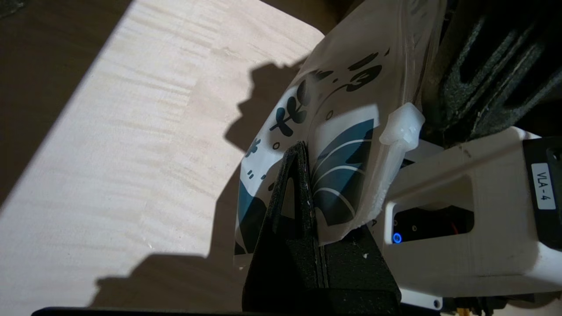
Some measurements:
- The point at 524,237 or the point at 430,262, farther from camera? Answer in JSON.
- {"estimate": "point at 430,262"}
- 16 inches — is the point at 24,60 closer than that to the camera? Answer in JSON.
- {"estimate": true}
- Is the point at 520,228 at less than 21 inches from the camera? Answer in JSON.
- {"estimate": true}
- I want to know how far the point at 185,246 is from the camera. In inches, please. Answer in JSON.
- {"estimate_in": 8.2}
